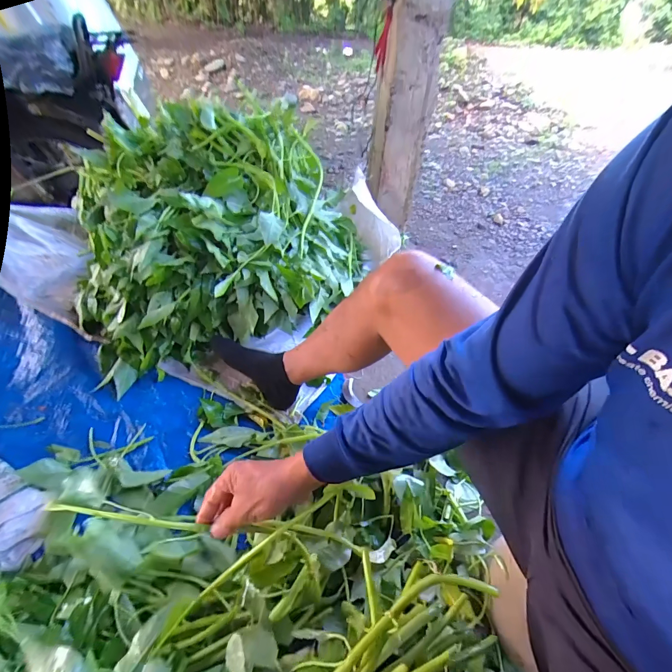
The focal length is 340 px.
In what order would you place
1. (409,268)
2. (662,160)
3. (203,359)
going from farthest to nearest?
(203,359) → (409,268) → (662,160)

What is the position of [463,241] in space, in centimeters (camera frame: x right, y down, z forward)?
(73.2, -54.3, 196.3)

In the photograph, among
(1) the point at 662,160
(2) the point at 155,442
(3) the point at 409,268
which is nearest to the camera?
(1) the point at 662,160

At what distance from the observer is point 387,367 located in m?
0.879

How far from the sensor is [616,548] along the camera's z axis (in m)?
0.254

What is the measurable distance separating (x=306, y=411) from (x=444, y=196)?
2.170m

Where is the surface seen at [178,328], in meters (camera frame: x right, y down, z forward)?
(-0.381, -0.019, 0.826)

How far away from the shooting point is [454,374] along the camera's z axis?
351 mm

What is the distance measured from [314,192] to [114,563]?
946mm

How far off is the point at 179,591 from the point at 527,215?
8.603ft

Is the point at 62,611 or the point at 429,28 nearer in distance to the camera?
the point at 62,611

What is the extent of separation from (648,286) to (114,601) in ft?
2.369

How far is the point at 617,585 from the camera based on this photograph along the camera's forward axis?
0.855 ft

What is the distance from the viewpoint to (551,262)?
0.247m

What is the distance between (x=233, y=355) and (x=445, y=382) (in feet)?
1.854

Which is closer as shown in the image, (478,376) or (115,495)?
(478,376)

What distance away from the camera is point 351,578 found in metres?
0.569

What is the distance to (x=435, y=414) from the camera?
1.188ft

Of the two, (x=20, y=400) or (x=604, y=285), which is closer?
(x=604, y=285)

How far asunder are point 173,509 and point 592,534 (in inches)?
25.12

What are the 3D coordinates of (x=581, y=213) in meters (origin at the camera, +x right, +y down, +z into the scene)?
(0.160, -0.079, 0.222)

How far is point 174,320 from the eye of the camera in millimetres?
809

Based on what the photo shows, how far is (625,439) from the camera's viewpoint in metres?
0.232
